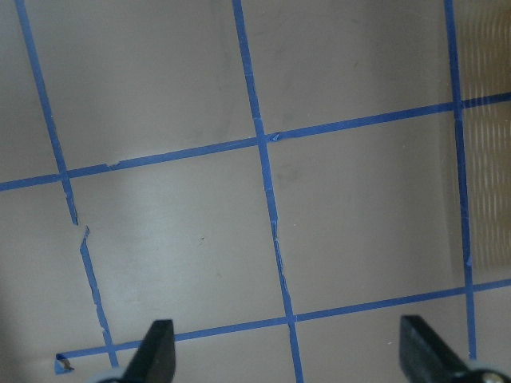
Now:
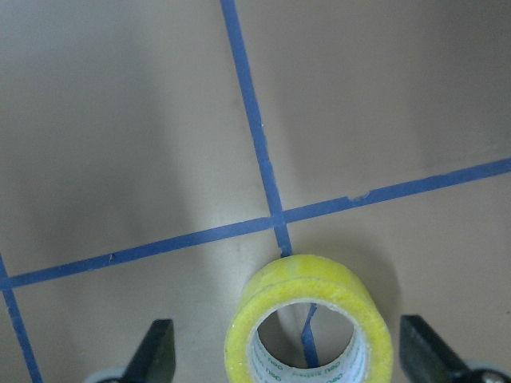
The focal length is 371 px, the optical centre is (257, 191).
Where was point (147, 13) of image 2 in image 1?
out of view
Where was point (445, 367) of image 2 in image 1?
on the gripper
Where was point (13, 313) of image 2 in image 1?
out of view
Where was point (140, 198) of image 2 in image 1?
out of view
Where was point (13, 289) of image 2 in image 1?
out of view
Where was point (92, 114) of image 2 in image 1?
out of view
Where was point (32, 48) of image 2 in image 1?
out of view
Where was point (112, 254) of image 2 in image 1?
out of view
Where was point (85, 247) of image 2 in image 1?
out of view
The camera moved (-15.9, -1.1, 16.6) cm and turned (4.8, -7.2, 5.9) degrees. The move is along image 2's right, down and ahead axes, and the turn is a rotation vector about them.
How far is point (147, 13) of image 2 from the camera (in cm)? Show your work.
In image 1: out of view, so can't triangulate
Estimated depth ≈ 29.9 cm
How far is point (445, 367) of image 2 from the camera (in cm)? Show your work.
In image 1: it moves with the camera, so can't triangulate
Estimated depth ≈ 11.1 cm
